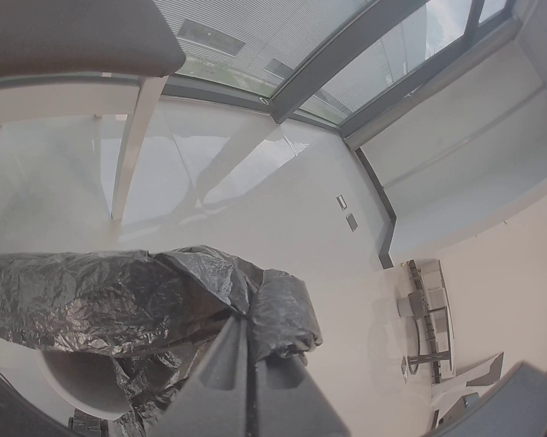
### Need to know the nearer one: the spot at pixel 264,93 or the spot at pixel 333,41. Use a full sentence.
In the comparison between the spot at pixel 264,93 and the spot at pixel 333,41, the closer to the camera is the spot at pixel 333,41.

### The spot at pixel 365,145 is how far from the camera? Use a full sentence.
Relative to the camera, the spot at pixel 365,145 sits at a depth of 246.1 centimetres.

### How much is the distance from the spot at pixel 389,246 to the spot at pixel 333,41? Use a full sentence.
The vector from the spot at pixel 389,246 to the spot at pixel 333,41 has a length of 169.2 centimetres.

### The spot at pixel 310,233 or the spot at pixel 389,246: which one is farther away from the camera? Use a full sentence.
Comparing how far the spot at pixel 310,233 and the spot at pixel 389,246 are from the camera, the farther is the spot at pixel 389,246.

